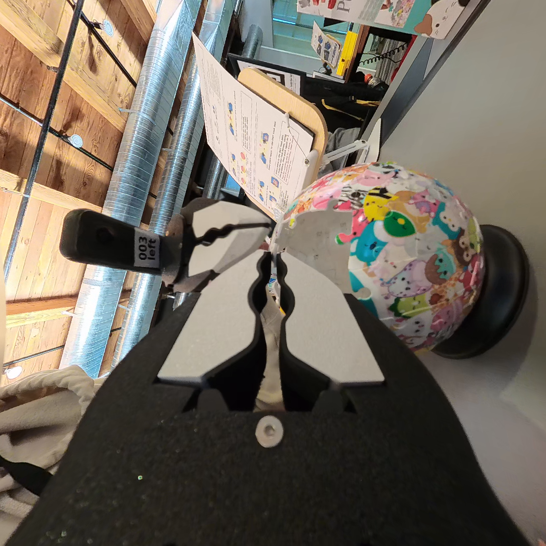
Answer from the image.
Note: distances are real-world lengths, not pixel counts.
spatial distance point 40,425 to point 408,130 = 0.65 metres
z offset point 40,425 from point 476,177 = 0.13 metres
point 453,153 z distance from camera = 0.21 metres
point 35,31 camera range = 1.79 metres
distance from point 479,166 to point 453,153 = 0.05 metres
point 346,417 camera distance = 0.05 metres
